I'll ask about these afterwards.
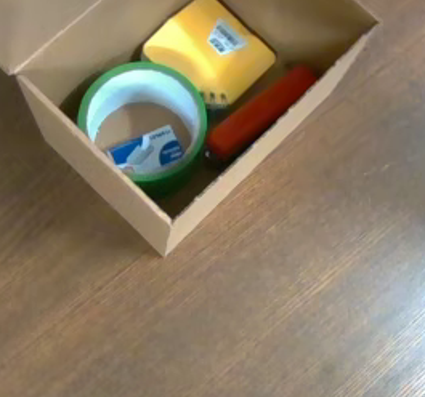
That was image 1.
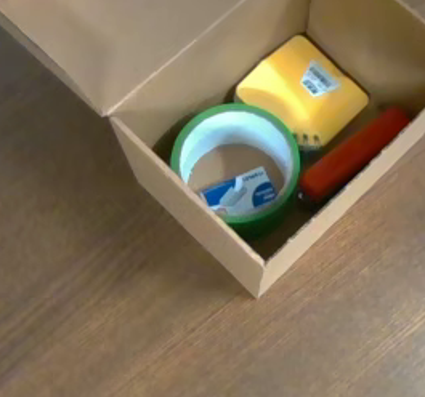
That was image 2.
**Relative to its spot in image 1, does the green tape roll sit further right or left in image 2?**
Right

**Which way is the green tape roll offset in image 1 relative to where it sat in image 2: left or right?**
Left

